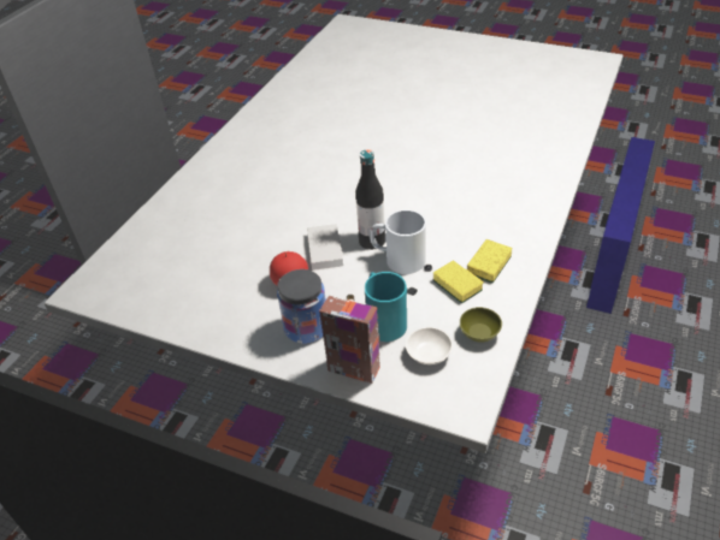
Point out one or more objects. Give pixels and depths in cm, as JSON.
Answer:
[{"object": "bowl", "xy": [429, 345], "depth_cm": 134.4}, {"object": "mug", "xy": [403, 247], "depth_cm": 144.2}, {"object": "box", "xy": [350, 338], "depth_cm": 122.5}]

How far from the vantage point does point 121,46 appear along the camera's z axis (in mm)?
2478

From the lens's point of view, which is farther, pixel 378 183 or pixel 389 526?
pixel 378 183

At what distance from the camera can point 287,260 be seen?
1438 mm

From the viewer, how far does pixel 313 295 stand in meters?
1.29

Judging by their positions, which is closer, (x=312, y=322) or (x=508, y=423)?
(x=312, y=322)

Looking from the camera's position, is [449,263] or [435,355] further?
[449,263]

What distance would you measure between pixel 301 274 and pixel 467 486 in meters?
1.14

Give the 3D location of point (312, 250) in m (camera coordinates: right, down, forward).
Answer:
(-0.102, -0.041, 1.531)

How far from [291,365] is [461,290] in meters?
0.37

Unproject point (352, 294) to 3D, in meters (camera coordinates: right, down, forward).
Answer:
(-0.015, 0.048, 1.427)

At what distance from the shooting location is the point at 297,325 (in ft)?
4.37

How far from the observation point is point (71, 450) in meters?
1.13

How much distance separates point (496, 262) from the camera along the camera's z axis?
4.801 ft

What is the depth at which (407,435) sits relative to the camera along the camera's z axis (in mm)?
2303

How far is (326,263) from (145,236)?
44.0cm

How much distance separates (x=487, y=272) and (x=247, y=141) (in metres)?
0.79

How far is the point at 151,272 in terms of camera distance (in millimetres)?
1545
